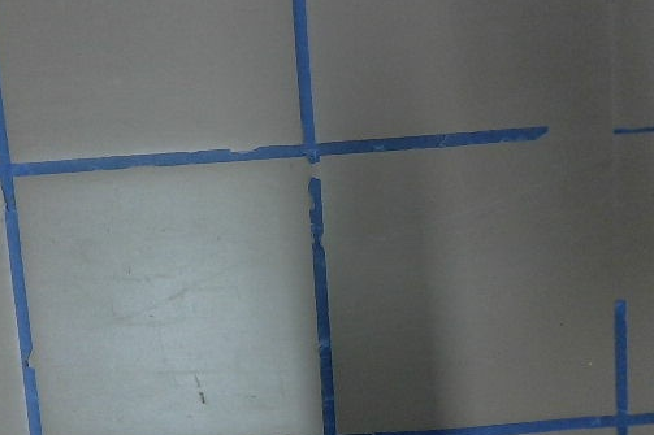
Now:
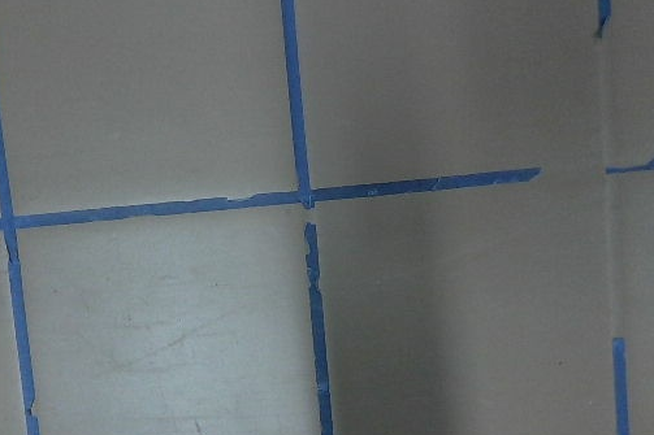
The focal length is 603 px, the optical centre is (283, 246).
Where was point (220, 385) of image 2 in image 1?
[220, 339]
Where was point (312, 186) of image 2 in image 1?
[318, 140]
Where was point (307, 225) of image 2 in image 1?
[311, 179]
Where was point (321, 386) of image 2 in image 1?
[323, 343]
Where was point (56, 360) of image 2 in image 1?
[54, 312]
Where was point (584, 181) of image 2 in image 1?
[592, 140]
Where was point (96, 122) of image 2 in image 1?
[98, 68]
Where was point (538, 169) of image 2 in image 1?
[546, 128]
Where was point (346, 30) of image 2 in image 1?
out of view
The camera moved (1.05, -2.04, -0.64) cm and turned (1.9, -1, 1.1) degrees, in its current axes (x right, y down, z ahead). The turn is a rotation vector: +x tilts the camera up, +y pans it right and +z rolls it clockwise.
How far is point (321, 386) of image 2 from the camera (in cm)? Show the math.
In image 1: (323, 343)
Lens distortion: small
Without the rotation = (323, 343) rotated by (-1.9, 1, -1.1) degrees = (336, 363)
Disparity in y = 363 − 386 = -23 px
Pixels from centre = 363 − 246 = 117 px
Depth = (focal length × move down − pixels from centre × move ahead) / disparity = (603 × (-2.04) − 117 × (-0.64)) / (-23) = (-1230.12 − (-74.88)) / (-23) = -1155.24 / (-23) = 50.2 cm
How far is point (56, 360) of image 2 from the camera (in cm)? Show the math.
In image 1: (54, 312)
Lens distortion: small
Without the rotation = (54, 312) rotated by (-1.9, 1, -1.1) degrees = (67, 336)
Disparity in y = 336 − 360 = -24 px
Pixels from centre = 336 − 246 = 90 px
Depth = (focal length × move down − pixels from centre × move ahead) / disparity = (603 × (-2.04) − 90 × (-0.64)) / (-24) = (-1230.12 − (-57.6)) / (-24) = -1172.52 / (-24) = 48.9 cm
